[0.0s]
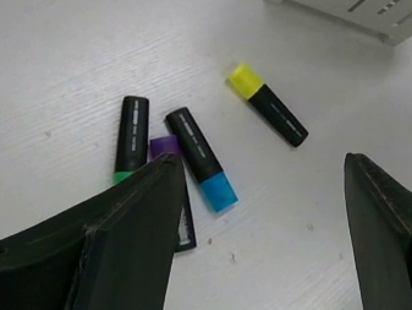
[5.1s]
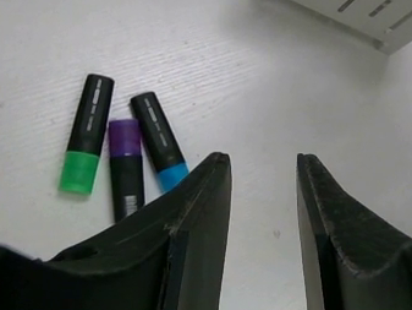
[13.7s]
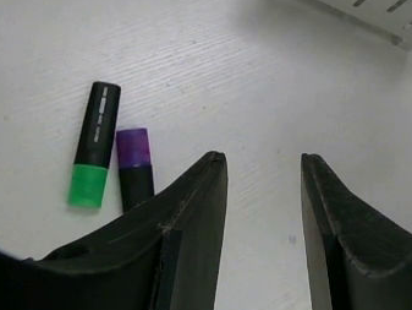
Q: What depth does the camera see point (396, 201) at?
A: Around 48.0 cm
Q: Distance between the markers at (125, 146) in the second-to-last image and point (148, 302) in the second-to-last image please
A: Around 36.4 cm
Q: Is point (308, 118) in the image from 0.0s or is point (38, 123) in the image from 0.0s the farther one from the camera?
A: Point (308, 118) in the image from 0.0s
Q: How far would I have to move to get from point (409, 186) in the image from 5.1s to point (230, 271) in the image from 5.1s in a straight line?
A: Around 22.5 cm
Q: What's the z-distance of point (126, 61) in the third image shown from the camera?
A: Around 43.9 cm
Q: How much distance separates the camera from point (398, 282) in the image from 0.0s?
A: Around 8.2 cm
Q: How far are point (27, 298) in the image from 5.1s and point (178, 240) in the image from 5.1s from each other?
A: Around 4.3 cm
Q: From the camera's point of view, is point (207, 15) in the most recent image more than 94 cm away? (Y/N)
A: N
